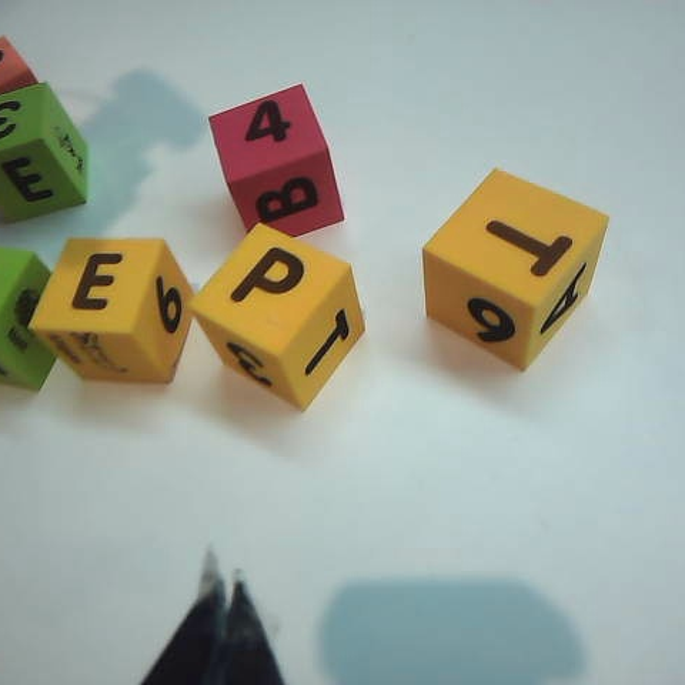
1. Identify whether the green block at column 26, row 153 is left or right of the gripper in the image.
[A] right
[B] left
[B]
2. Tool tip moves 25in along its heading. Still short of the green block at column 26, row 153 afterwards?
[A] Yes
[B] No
[B]
